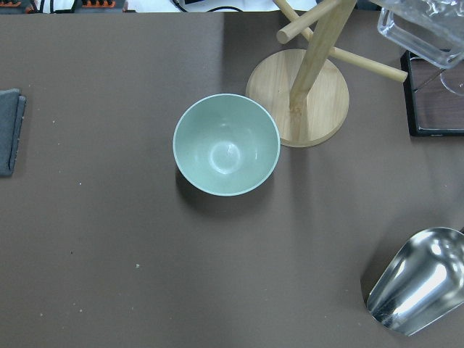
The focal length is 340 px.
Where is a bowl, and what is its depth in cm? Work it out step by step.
Location: (225, 144)
Edges: (172, 145), (280, 145)
Size in pixels = 280 − 172 = 108 px
Actual size ≈ 13.5 cm
Depth = focal length × actual size ÷ size in pixels = 340 × 13.5 ÷ 108 = 42.5 cm
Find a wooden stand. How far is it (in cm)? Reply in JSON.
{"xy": [319, 108], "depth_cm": 48.2}
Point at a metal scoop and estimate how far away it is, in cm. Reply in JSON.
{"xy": [420, 278], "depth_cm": 42.7}
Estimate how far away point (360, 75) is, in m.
0.507
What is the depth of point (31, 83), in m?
0.496
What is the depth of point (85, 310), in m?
0.428
